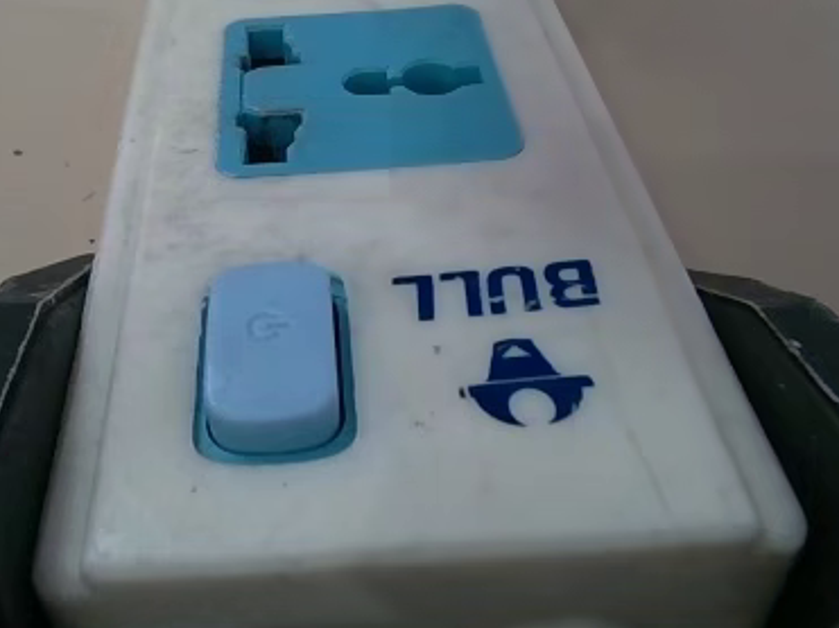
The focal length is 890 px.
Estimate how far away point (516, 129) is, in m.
0.094
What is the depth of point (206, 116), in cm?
10.0
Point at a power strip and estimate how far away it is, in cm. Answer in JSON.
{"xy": [410, 412], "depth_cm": 6.9}
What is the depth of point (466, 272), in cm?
7.8
